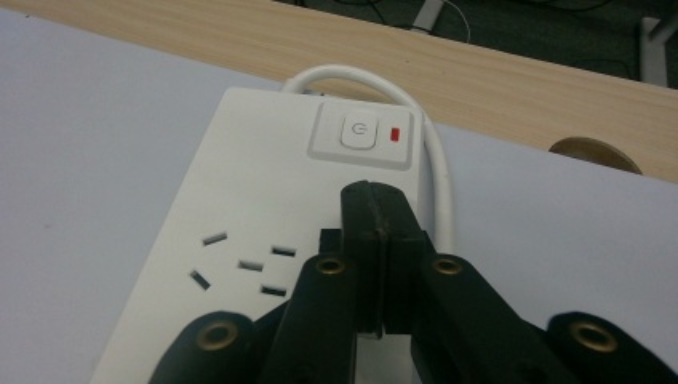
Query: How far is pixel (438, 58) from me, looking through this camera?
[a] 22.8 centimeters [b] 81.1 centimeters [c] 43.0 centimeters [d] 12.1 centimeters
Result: [a] 22.8 centimeters
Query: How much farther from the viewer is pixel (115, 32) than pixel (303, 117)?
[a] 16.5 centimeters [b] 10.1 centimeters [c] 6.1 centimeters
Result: [b] 10.1 centimeters
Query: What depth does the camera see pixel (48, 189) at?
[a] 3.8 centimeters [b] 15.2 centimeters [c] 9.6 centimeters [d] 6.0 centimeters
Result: [b] 15.2 centimeters
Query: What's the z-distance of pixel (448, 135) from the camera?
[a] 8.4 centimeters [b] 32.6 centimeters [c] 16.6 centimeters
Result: [c] 16.6 centimeters
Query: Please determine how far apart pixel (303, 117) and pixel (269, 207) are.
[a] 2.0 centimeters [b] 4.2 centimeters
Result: [b] 4.2 centimeters
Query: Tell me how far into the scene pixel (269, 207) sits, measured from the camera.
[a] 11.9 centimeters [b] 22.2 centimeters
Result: [a] 11.9 centimeters
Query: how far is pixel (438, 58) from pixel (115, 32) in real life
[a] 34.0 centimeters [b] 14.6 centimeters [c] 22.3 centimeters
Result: [c] 22.3 centimeters
